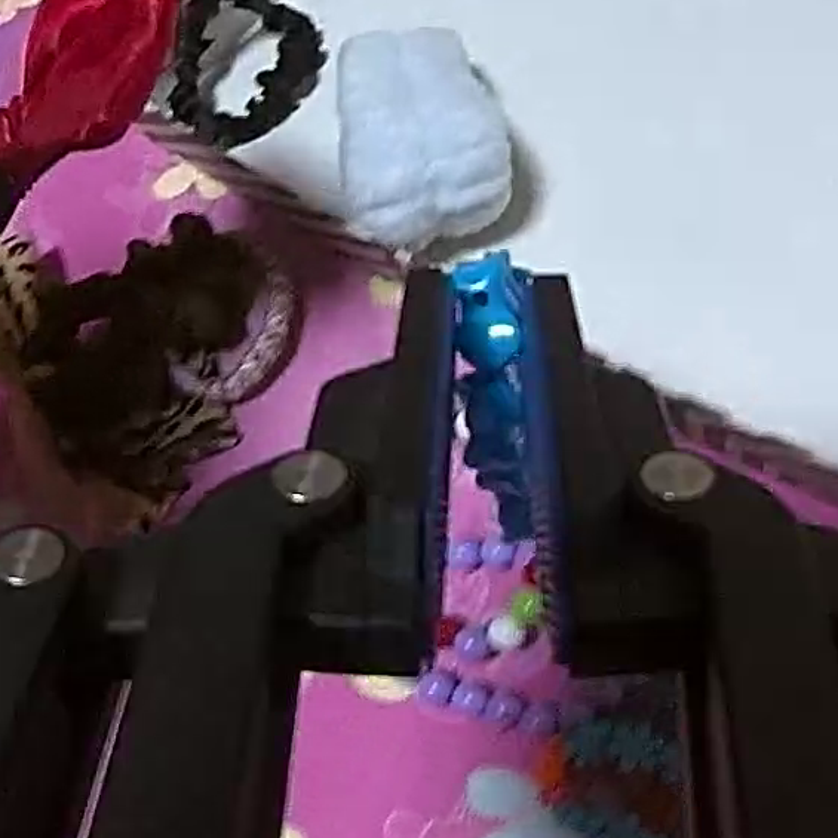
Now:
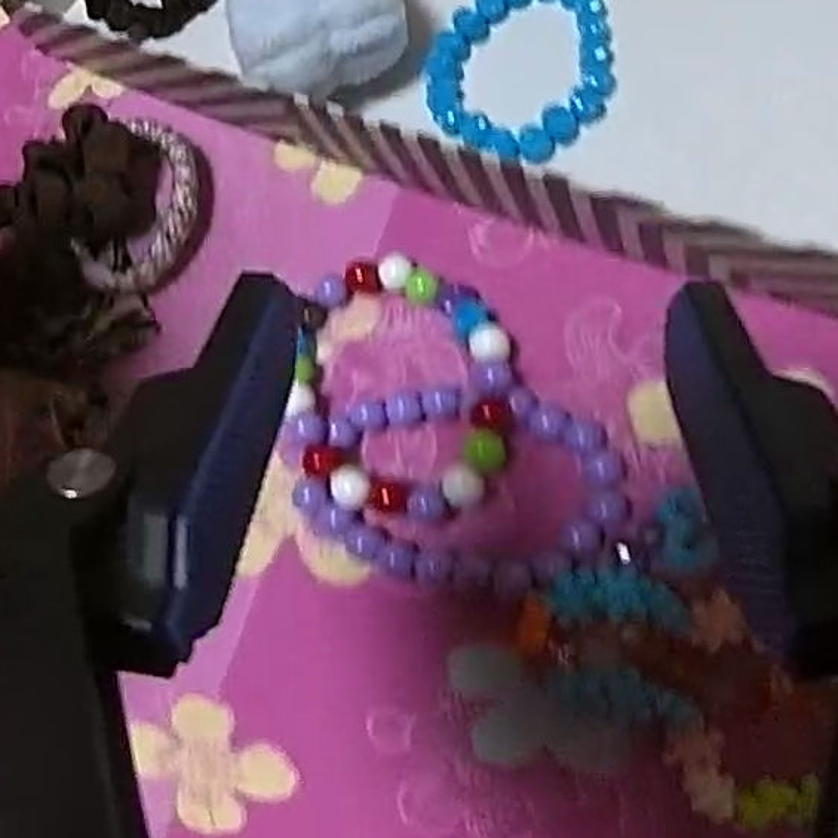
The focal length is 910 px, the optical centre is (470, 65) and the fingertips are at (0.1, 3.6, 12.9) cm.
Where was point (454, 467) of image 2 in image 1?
[501, 613]
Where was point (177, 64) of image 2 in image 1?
[287, 196]
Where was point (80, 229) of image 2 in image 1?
[174, 336]
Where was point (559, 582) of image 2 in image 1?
[581, 729]
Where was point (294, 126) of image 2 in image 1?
[391, 270]
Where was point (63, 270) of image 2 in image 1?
[152, 370]
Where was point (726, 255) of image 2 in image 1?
[779, 463]
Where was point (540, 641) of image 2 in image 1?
[554, 776]
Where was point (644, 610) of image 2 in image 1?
[652, 764]
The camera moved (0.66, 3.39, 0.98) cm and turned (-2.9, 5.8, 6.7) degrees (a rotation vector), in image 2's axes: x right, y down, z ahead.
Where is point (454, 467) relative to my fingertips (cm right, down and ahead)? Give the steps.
Same point in image 1: (501, 613)
Lens distortion: too large to triangulate
Estimated depth ≈ 19.1 cm
Right of the camera ≈ -0.4 cm
Down from the camera ≈ 9.1 cm
From the fingertips = (right, down, depth) - fingertips = (-0.4, 9.1, 19.1) - (0.1, 3.6, 12.9) = (-0.5, 5.5, 6.2) cm
Between the fingers? no
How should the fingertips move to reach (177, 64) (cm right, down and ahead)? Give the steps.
Same point in image 1: (287, 196)
Lens distortion: small
Without the rotation = (287, 196) rotated by (2.9, -5.8, -6.7) degrees = (205, 178)
Disparity in y = 178 - 64 = 114 px
Pixels from centre = 178 - 65 = 113 px
Depth = (focal length · move down - pixels from centre · move ahead) / disparity = (910 · 3.39 - 113 · 0.98) / 114 = (3084.9 - 110.74) / 114 = 2974.16 / 114 = 26.1 cm
Right of the camera ≈ -8.7 cm
Down from the camera ≈ 0.0 cm
From the fingertips = (right, down, depth) - fingertips = (-8.7, 0.0, 26.1) - (0.1, 3.6, 12.9) = (-8.8, -3.6, 13.2) cm
Between the fingers? no
